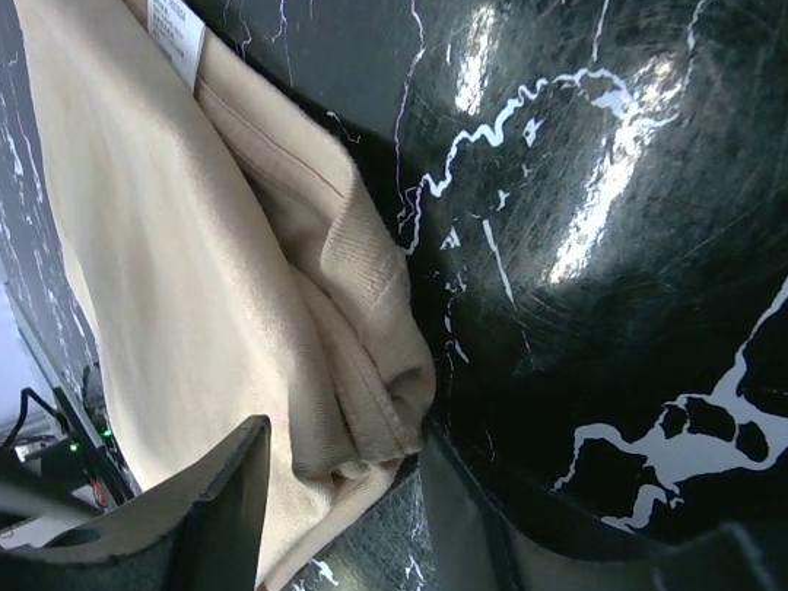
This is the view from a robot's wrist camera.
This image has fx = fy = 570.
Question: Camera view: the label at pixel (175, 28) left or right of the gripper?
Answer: I'd say left.

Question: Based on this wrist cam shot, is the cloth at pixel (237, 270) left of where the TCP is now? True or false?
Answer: true

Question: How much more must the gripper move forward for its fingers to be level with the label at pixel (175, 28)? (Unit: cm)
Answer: About 10.8cm along the axis.

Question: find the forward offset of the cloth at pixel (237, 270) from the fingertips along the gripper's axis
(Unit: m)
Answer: About 0.028m.

